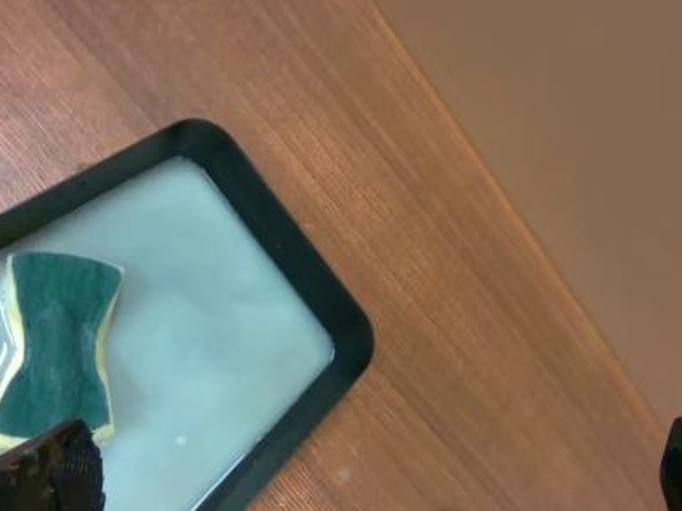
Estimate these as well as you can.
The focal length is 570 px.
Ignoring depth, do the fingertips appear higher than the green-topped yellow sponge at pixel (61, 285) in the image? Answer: no
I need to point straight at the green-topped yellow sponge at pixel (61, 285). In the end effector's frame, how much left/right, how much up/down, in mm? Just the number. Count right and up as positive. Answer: [-156, -64]
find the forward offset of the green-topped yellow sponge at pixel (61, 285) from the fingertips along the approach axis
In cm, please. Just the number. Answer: 16.7
